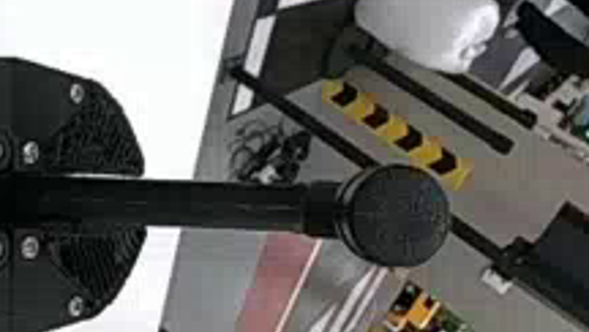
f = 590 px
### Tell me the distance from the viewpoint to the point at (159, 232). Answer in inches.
Approx. 28.9in.

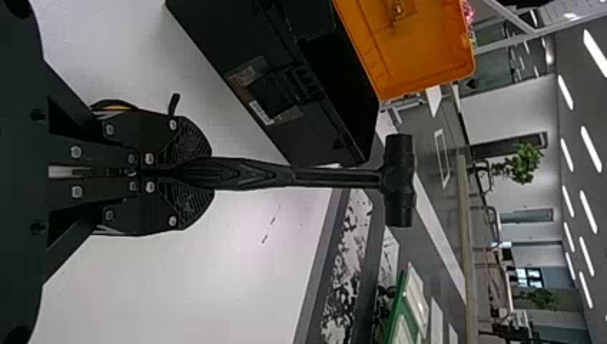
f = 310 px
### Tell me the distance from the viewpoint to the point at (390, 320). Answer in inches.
Approx. 89.5in.

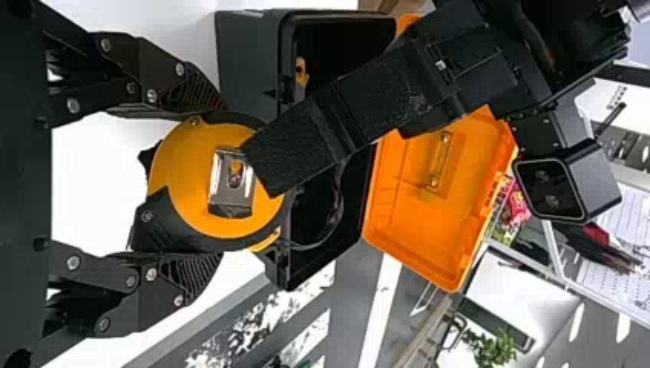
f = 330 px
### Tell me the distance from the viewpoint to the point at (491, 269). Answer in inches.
Approx. 358.5in.

